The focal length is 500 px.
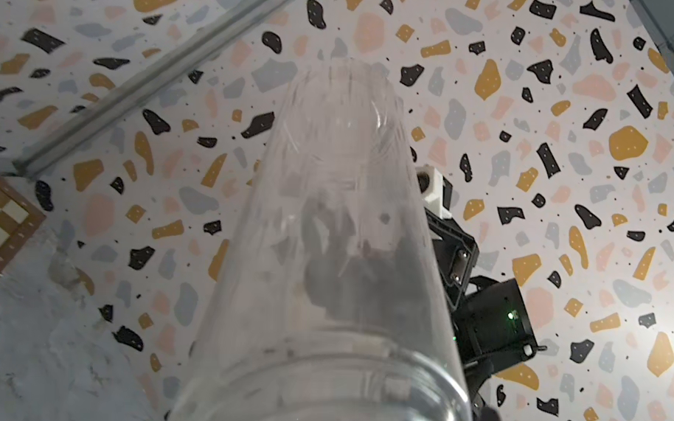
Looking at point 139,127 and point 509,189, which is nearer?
point 509,189

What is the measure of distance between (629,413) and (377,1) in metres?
0.730

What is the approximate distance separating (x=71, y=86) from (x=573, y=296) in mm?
787

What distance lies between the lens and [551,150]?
73.8cm

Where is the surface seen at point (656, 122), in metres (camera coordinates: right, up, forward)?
(0.514, 0.130, 0.698)

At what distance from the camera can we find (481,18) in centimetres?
74.7

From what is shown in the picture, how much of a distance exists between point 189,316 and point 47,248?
20.3cm

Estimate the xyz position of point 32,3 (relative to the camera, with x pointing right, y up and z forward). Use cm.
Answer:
(-31.8, 21.8, 62.9)

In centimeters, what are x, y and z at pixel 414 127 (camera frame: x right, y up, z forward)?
(12.5, 12.4, 78.1)

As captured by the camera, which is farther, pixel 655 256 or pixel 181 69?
pixel 181 69

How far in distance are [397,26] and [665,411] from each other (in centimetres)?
71.0

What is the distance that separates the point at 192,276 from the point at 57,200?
0.230 m

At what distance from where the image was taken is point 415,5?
0.768 meters

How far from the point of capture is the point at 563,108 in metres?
0.729

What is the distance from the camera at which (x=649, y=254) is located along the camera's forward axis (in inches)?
27.93

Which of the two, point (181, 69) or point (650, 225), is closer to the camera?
point (650, 225)

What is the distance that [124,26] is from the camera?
733 mm

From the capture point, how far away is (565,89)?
0.727 metres

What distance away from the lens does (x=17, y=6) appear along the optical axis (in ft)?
2.047

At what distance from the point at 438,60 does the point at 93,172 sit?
1.814 ft

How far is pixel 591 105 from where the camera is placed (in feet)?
2.360
